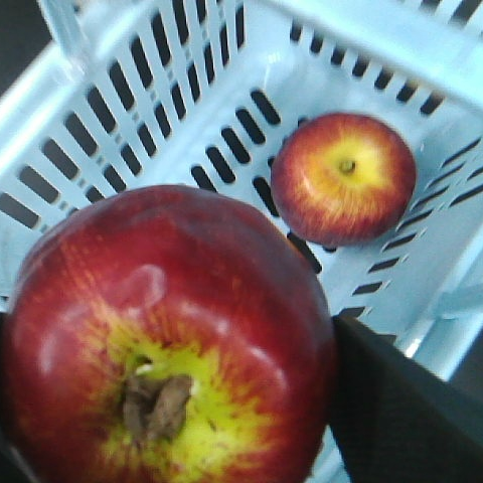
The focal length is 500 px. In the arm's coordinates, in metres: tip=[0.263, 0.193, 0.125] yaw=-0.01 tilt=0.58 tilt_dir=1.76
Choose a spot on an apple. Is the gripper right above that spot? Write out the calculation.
Apple: at (168, 342)
Going straight down, the gripper lands at: (173, 350)
Offset right in the image ≈ 0.002 m
Offset up in the image ≈ 0.003 m
Image right, in the arm's axes = (cos(yaw), sin(yaw)) = (cos(-0.01), sin(-0.01)) = (1.000, -0.010)
Image up, in the arm's axes = (-sin(yaw), cos(yaw)) = (0.010, 1.000)
Move = offset right × image right + offset up × image up = 0.002 × (1.000, -0.010) + 0.003 × (0.010, 1.000) = (0.002, 0.003) m
Goal = tip + move = (0.263, 0.193) + (0.002, 0.003) = (0.265, 0.196) m
Length of the move = √(0.002² + 0.003²) = 0.004 m
Lined up (within 0.02 m)? 0.004 < 0.02, so yes
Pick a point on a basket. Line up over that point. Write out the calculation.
Basket: at (180, 91)
Going straight down, the gripper lands at: (173, 350)
Offset right in the image ≈ -0.016 m
Offset up in the image ≈ 0.152 m
Image right, in the arm's axes = (cos(yaw), sin(yaw)) = (cos(-0.01), sin(-0.01)) = (1.000, -0.010)
Image up, in the arm's axes = (-sin(yaw), cos(yaw)) = (0.010, 1.000)
Move = offset right × image right + offset up × image up = -0.016 × (1.000, -0.010) + 0.152 × (0.010, 1.000) = (-0.014, 0.152) m
Goal = tip + move = (0.263, 0.193) + (-0.014, 0.152) = (0.249, 0.345) m
Length of the move = √((-0.014)² + 0.152²) = 0.153 m
Lined up to begin with (within 0.02 m)? 0.153 ≥ 0.02, so no
